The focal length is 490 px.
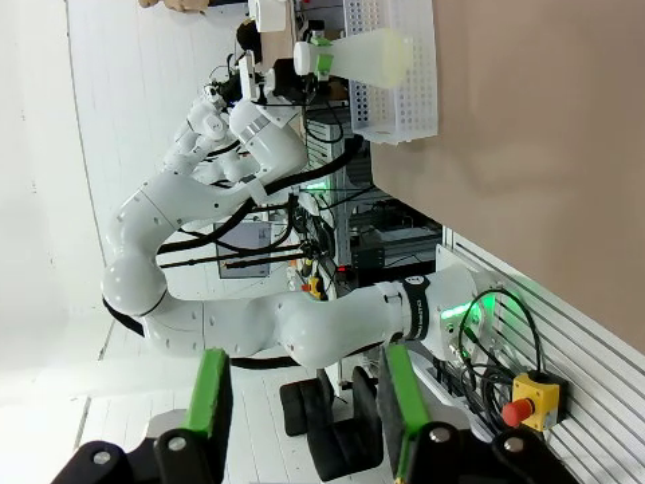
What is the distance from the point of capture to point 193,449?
97mm

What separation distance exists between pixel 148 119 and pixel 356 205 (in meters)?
2.78

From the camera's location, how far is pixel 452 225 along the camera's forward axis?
28.73 inches

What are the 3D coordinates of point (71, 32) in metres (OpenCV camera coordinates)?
(-2.150, -1.840, 3.580)

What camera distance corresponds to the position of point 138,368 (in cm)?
358.7

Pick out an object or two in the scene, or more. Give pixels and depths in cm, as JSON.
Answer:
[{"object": "basket", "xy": [419, 18], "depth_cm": 65.7}, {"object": "flask", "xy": [370, 56], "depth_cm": 70.0}]

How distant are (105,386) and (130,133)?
2169 mm

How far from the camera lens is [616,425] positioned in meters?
0.56

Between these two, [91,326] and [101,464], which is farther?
[91,326]

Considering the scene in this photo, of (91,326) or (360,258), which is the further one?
(91,326)

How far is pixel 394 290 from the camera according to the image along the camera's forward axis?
89.3 centimetres

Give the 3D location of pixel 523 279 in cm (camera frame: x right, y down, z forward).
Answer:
(34.0, 6.2, 77.5)

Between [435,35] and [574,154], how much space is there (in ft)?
1.07

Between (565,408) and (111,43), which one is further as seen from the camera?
(111,43)

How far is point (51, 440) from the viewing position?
2.75m

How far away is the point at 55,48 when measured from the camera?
11.711ft

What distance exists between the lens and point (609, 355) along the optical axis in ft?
1.91

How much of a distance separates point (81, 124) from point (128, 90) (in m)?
0.51
